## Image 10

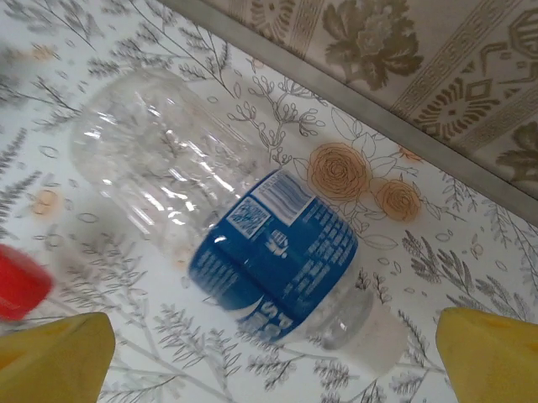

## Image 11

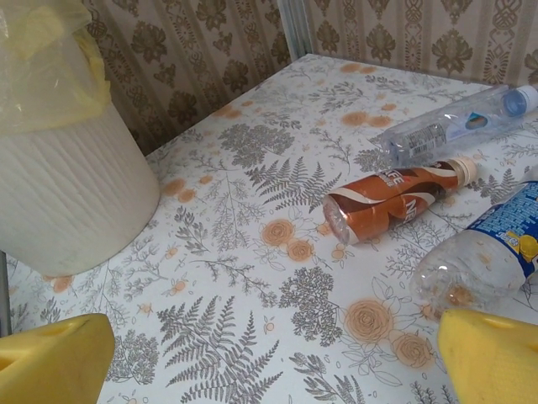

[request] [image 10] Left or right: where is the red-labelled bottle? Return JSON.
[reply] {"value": "left"}
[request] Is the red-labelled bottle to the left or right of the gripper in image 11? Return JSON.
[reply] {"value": "right"}
